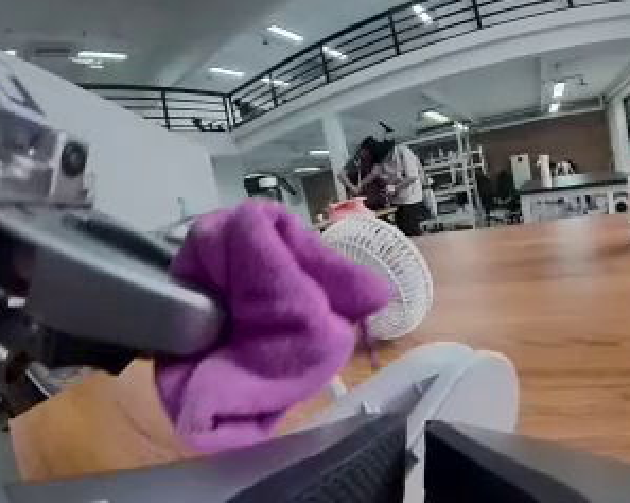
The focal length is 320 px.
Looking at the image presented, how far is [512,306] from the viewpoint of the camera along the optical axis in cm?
34.0

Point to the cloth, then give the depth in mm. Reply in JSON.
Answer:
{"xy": [266, 308], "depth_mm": 112}

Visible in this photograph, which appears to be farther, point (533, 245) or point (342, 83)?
point (342, 83)

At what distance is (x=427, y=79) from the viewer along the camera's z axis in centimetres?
384.1

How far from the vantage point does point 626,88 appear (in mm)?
3272

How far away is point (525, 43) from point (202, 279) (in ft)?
15.14

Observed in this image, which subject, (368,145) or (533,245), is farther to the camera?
(368,145)

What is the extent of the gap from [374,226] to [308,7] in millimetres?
5720

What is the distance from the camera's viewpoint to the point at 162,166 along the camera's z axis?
3.84 meters

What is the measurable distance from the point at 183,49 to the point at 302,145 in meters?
2.81

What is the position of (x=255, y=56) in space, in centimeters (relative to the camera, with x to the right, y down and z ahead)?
(-120.6, -344.1, 542.4)

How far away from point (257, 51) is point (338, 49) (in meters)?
1.56

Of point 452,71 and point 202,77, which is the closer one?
point 452,71

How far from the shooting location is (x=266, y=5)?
4624 mm

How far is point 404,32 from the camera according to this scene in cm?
399.5

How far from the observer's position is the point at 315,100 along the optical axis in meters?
4.90

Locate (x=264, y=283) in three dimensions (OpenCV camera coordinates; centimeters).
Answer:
(-1.8, 1.1, 11.3)

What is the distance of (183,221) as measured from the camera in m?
2.66
